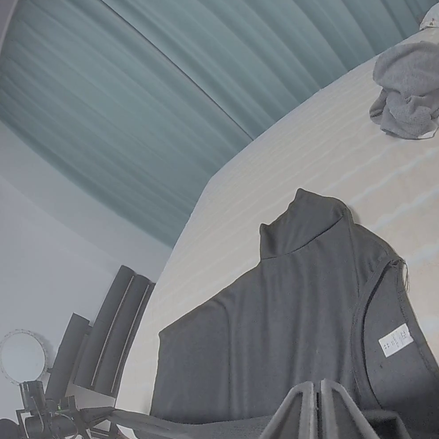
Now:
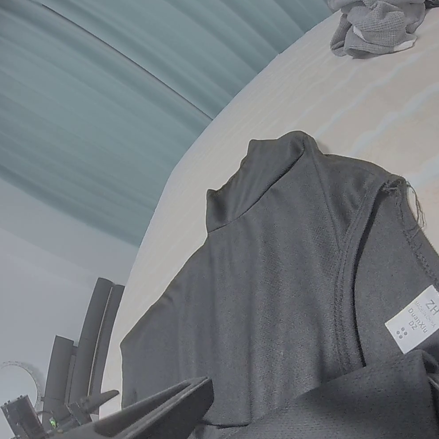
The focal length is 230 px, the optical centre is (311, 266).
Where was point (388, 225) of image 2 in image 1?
[389, 285]
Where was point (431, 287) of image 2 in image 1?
[405, 324]
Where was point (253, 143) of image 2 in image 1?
[300, 191]
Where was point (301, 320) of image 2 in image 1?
[331, 333]
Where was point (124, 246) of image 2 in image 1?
[149, 240]
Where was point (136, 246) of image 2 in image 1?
[167, 243]
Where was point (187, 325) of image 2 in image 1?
[239, 327]
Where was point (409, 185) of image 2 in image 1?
[404, 263]
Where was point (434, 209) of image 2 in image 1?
[415, 281]
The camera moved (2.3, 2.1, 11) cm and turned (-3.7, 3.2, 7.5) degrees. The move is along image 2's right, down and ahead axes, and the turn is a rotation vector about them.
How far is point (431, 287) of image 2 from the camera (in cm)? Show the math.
Match in image 1: (405, 324)
Lens distortion: too large to triangulate
Depth by eye ≈ 10.9 cm
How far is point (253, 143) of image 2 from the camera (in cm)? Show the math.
Match in image 1: (300, 191)
Lens distortion: too large to triangulate
Depth by eye ≈ 33.0 cm
